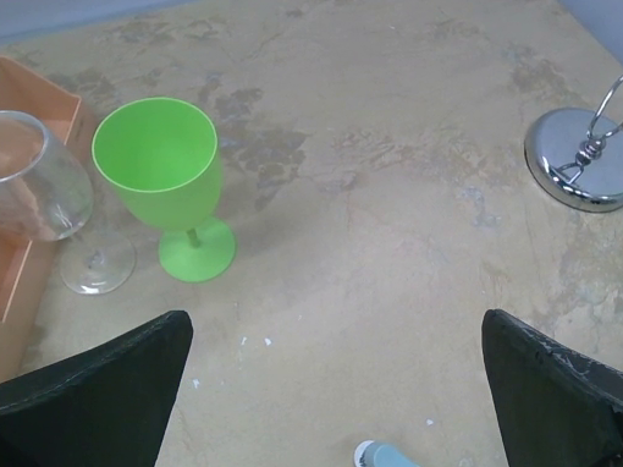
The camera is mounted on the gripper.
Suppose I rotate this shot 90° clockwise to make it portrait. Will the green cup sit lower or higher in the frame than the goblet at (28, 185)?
lower
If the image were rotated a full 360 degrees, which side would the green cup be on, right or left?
left
